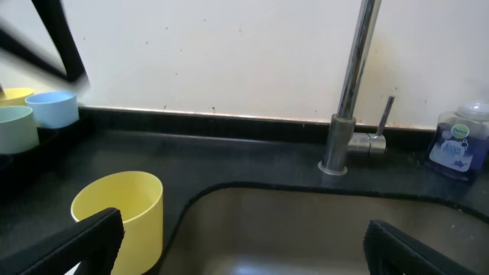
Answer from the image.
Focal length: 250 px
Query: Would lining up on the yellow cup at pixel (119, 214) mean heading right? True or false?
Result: false
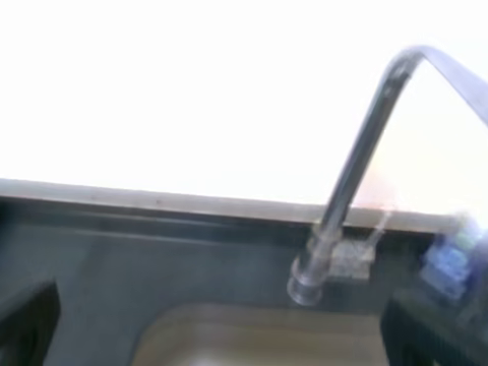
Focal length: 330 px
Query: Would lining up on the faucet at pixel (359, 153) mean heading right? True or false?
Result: true
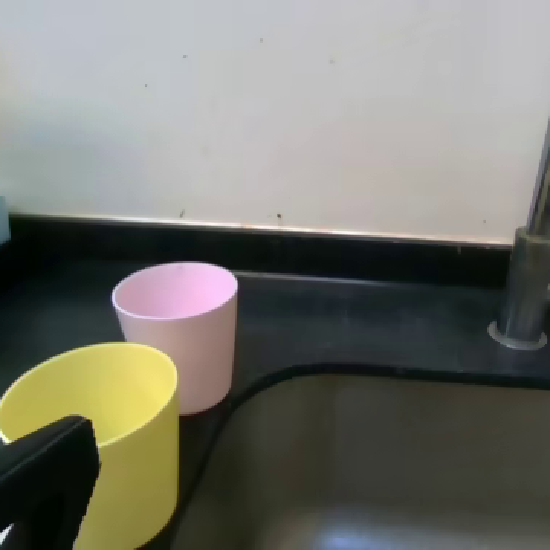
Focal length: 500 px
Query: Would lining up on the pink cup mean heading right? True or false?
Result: false
